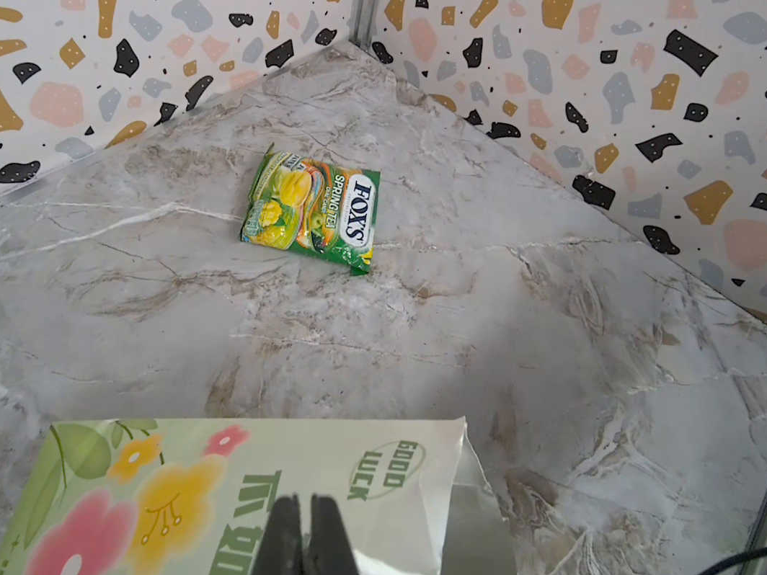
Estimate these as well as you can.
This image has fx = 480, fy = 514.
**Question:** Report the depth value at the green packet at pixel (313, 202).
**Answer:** 53.2 centimetres

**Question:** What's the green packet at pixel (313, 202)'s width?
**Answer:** 14.0 centimetres

